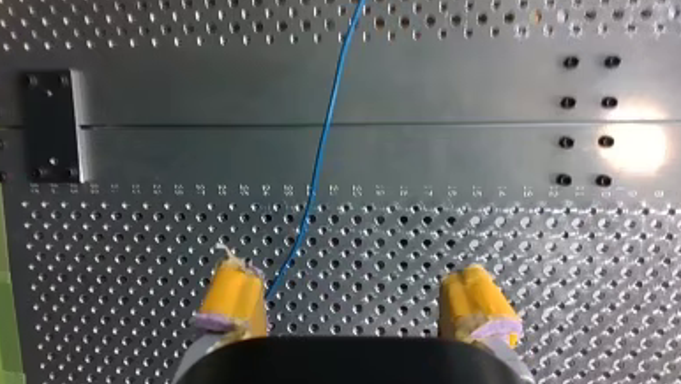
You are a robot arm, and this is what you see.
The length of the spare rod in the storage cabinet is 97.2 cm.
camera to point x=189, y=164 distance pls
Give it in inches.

18.5

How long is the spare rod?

The spare rod is 97.2 cm long.

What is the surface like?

It is a grey metal surface with rows of small holes and a smooth band with a seam.

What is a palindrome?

A palindrome is a word or phrase that reads the same forwards and backwards.

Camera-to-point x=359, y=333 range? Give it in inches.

18.6

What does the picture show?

A gripper with two yellow-tipped fingers is over a grey perforated metal surface with a blue cable lying across it.

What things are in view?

There are two yellow gripper fingertips, a blue cable, a black rectangular block, some dark bolts and a metal surface full of holes.

